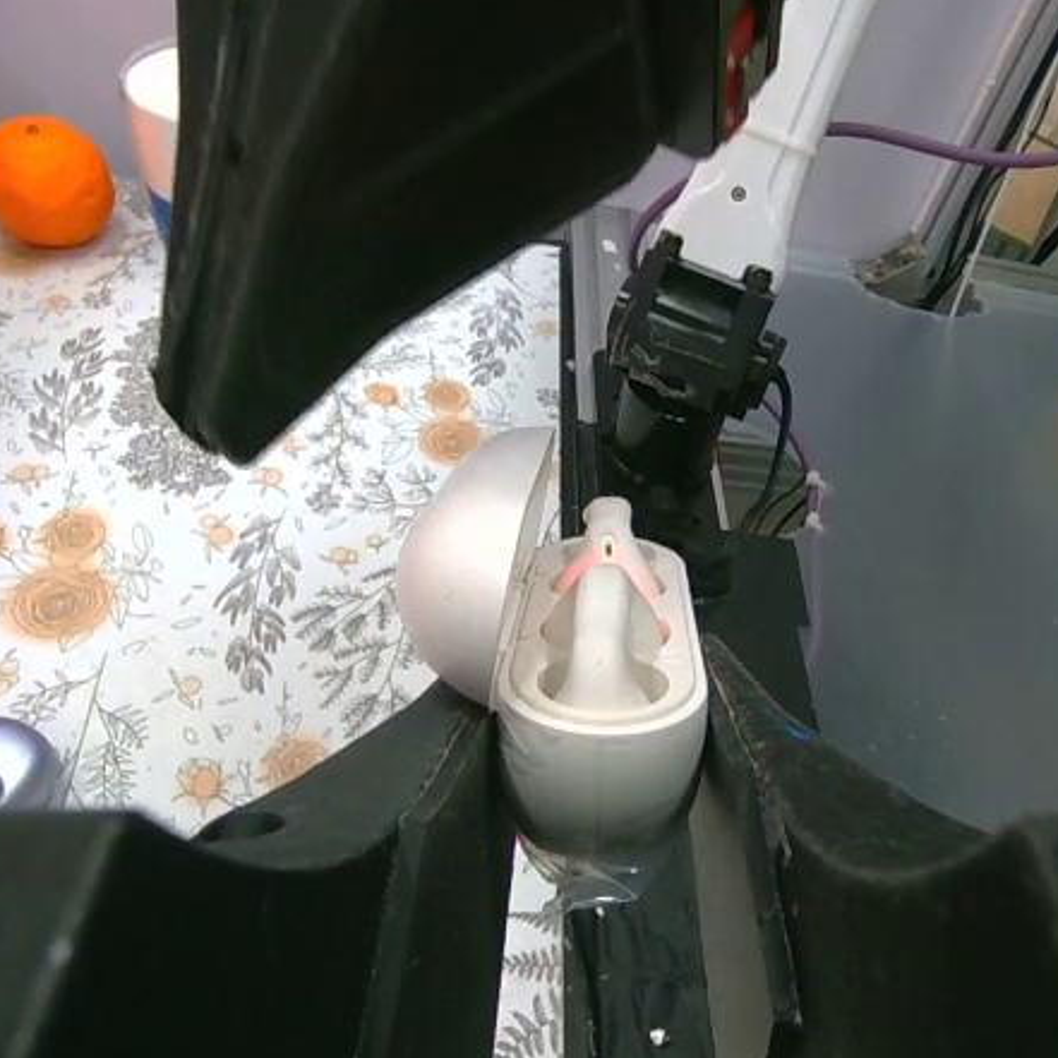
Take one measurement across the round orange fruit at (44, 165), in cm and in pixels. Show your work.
Actual size ≈ 7.6 cm
Endpoints: (44, 116), (44, 245)
Size in pixels = 245 - 116 = 129 px
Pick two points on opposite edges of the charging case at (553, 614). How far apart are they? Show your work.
Actual size ≈ 4.9 cm
Endpoints: (464, 462), (674, 820)
Size in pixels = √((674 - 464)² + (820 - 462)²) = 415 px
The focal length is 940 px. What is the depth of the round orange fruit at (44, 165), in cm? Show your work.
Depth = focal length · actual size / size in pixels = 940 · 7.6 / 129 = 55.4 cm
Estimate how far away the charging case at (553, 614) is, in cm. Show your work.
Depth = focal length · actual size / size in pixels = 940 · 4.9 / 415 = 11.1 cm
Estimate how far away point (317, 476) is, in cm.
51.6
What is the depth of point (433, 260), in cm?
13.2
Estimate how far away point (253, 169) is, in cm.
11.0
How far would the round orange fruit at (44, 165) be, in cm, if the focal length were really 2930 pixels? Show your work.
Depth = focal length · actual size / size in pixels = 2930 · 7.6 / 129 = 172.6 cm
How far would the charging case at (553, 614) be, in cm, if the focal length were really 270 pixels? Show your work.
Depth = focal length · actual size / size in pixels = 270 · 4.9 / 415 = 3.2 cm
